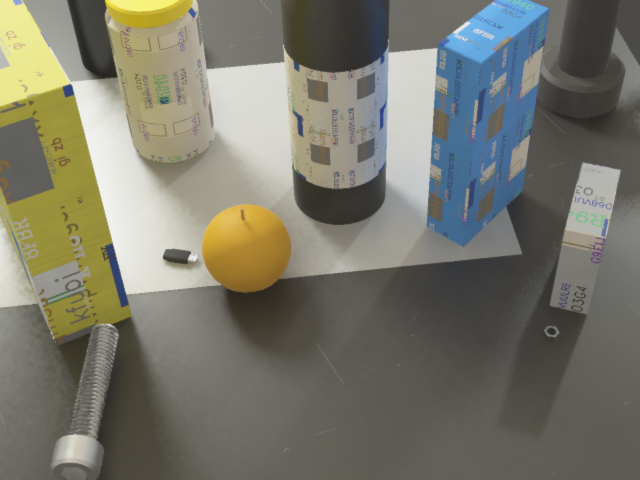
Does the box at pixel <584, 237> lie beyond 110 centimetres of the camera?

No.

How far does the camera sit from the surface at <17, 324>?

The camera is 75 centimetres from the surface at <17, 324>.

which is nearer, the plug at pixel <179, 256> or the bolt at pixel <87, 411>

Looks like the bolt.

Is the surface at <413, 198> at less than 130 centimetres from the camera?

Yes.

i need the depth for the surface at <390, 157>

Approximately 87 centimetres.

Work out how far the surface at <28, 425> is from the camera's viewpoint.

Maybe 69 centimetres.

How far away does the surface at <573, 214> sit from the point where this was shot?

That's 70 centimetres.

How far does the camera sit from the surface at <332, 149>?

Looks like 75 centimetres.

